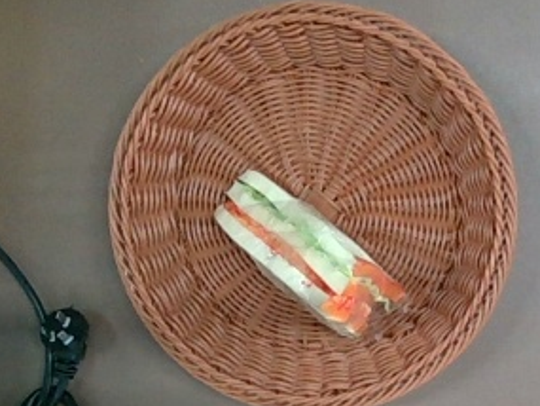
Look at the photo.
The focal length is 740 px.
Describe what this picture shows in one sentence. A wrapped sandwich lies in a round brown wicker basket on a grey surface, with a black power plug and cable off to the left.
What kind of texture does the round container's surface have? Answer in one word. Woven
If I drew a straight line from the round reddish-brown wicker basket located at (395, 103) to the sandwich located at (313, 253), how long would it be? 14.9 cm
